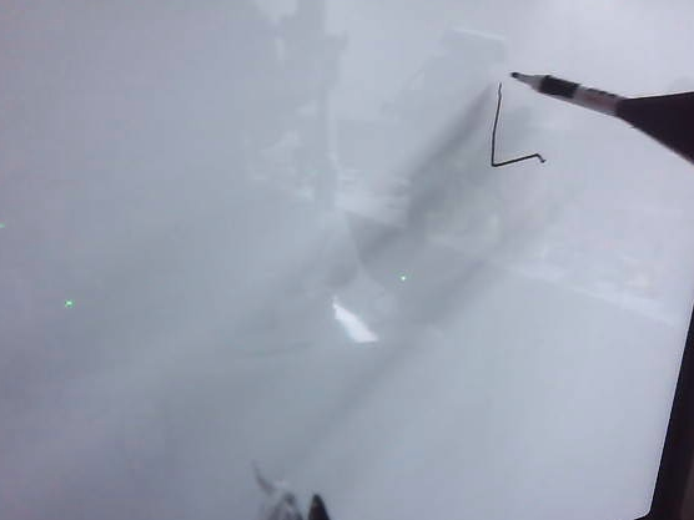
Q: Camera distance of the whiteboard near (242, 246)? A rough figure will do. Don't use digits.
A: Four hundred seven millimetres
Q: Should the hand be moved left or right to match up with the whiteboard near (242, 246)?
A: Left
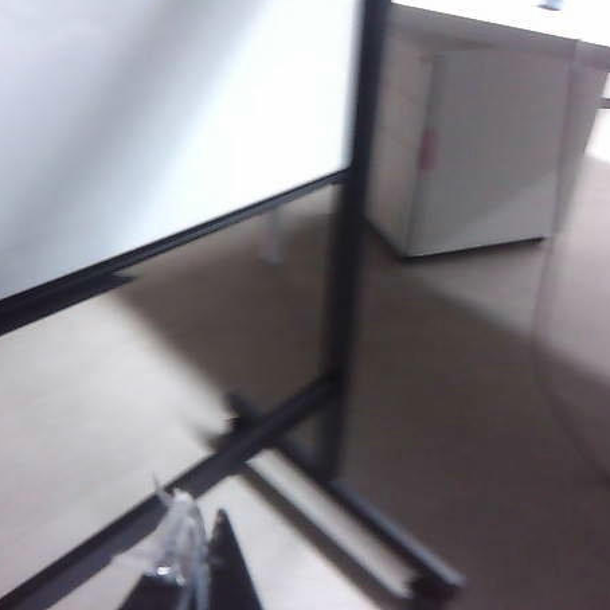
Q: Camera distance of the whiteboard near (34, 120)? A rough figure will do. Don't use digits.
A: Four hundred thirty-six millimetres
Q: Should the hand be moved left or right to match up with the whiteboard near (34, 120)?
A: Left
